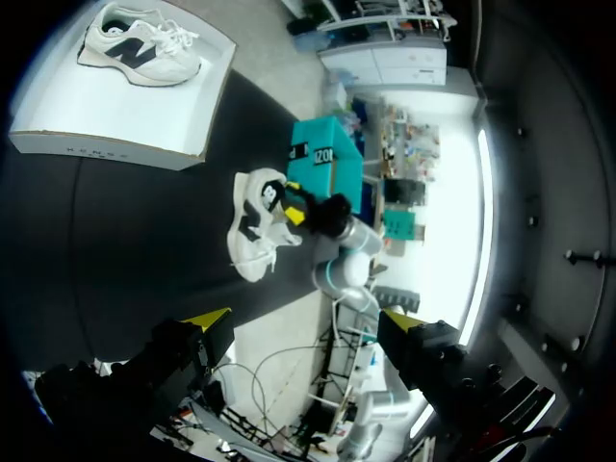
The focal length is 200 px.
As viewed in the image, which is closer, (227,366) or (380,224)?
(227,366)

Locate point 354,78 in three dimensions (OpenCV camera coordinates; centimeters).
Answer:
(72.8, -247.0, 242.6)

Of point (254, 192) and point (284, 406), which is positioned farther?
point (284, 406)

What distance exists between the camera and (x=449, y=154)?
2.649m

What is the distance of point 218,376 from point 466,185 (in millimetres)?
3925

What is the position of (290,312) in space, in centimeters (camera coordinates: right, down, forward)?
(-20.7, 87.4, 219.9)

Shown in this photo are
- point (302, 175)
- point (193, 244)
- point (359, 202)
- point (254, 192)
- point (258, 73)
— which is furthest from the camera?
point (258, 73)

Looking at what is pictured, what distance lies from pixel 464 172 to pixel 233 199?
3620mm

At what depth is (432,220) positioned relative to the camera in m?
2.753

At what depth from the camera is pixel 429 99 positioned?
95.38 inches

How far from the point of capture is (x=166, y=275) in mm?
331

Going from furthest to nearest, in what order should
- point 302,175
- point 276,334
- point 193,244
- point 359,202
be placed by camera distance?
point 276,334 → point 359,202 → point 302,175 → point 193,244

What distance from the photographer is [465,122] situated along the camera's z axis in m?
2.473

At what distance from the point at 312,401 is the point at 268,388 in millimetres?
2352

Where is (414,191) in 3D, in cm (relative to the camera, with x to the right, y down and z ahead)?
(149.3, -62.9, 253.9)

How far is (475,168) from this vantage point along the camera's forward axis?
2.455m

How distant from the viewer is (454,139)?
2.589m

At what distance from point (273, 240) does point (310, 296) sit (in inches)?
91.28

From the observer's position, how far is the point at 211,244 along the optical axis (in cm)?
43.2

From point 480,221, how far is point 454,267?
2.913ft

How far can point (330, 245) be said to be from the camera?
1.080 m

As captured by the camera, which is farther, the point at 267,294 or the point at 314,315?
the point at 314,315

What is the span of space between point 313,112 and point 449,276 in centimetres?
312.2
